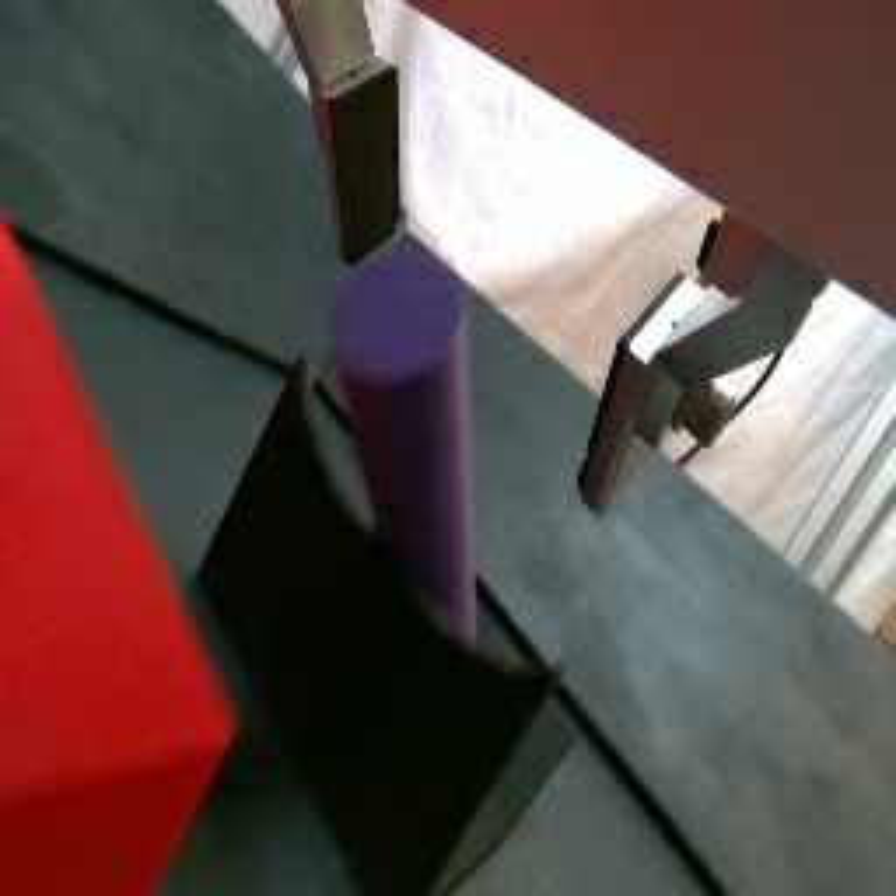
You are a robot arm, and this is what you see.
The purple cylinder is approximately 1.1in in width.
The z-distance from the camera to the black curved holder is 6.0in.
